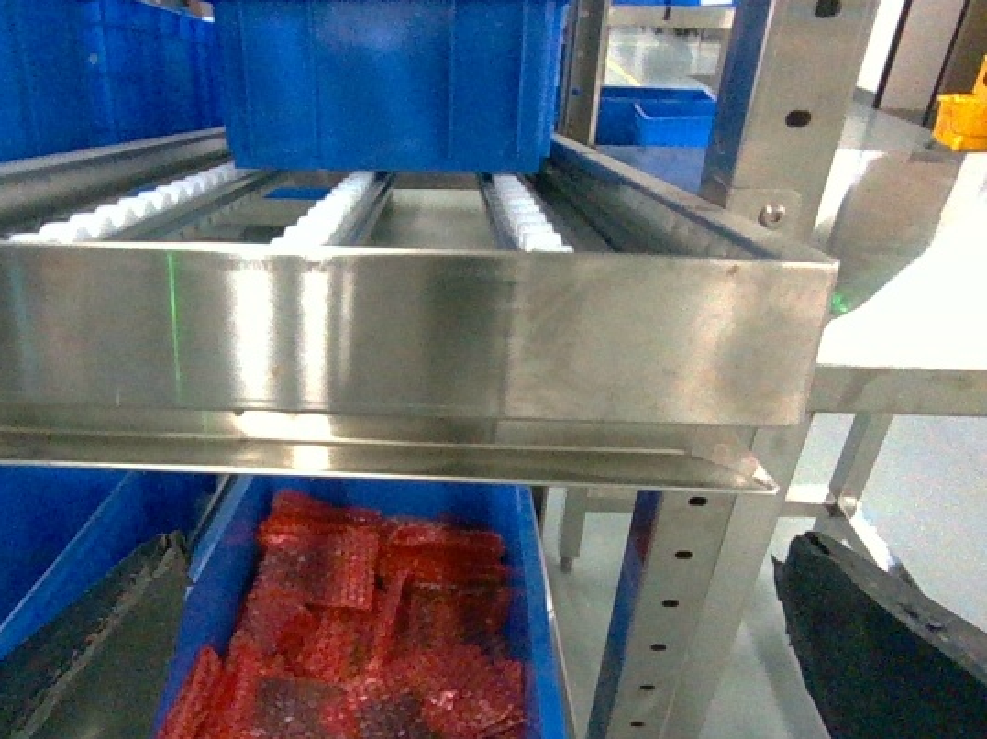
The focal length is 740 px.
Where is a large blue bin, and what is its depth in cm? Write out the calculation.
Location: (382, 50)
Edge pixels: (222, 52), (558, 52)
Size in pixels = 558 - 222 = 336 px
Physical size ≈ 31.6 cm
Distance = focal length · physical size / size in pixels = 740 · 31.6 / 336 = 69.6 cm
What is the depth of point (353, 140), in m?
0.735
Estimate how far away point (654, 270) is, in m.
0.270
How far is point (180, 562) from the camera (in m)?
0.098
